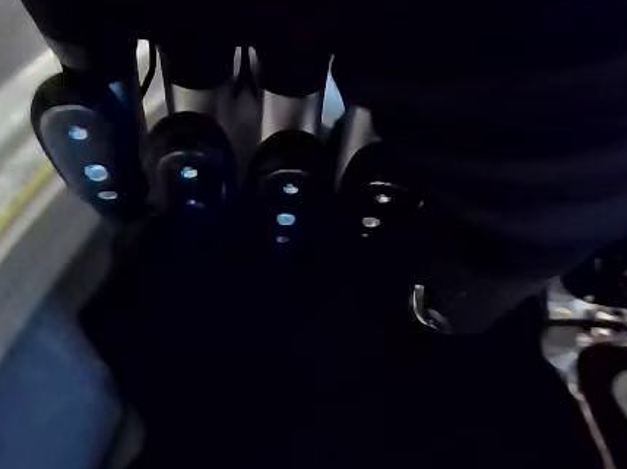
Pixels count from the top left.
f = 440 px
From where this photo was taken, how far away is the spot at pixel (95, 171) in cm? Return JSON.
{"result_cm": 9.4}
Camera-to-spot at pixel (79, 320) range in cm? Return JSON.
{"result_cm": 13.4}
Could you check if the spot at pixel (70, 330) is closer to the camera than 8.9 cm? Return JSON.
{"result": false}
is the spot at pixel (532, 241) further away than 5 cm from cam
Return JSON.
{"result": true}
The spot at pixel (70, 300) and the spot at pixel (480, 323): which one is nearer to the camera? Return JSON.
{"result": "spot at pixel (480, 323)"}
Length of the straight line joining the spot at pixel (70, 330) and the spot at pixel (557, 211) in cm? Return JSON.
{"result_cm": 13.4}
